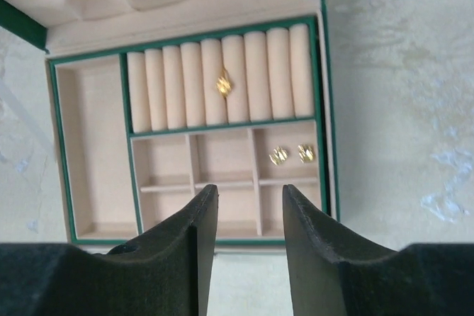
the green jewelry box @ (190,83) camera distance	23 centimeters
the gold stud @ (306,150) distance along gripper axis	6 centimeters
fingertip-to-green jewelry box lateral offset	5 centimeters to the left
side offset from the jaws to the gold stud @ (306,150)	4 centimeters to the right
